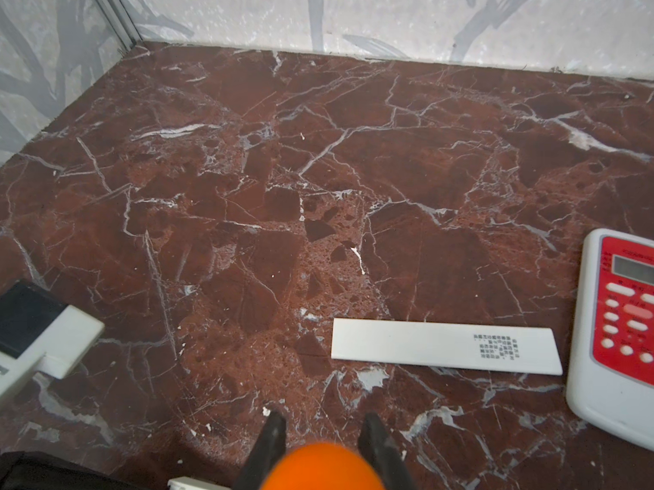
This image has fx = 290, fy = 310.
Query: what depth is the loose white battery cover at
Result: approx. 20.6 cm
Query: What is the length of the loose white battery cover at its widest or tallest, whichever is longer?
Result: approx. 15.2 cm
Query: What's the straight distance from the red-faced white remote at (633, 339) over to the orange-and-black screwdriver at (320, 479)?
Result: approx. 23.0 cm
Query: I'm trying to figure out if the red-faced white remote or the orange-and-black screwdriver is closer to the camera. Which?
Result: the orange-and-black screwdriver
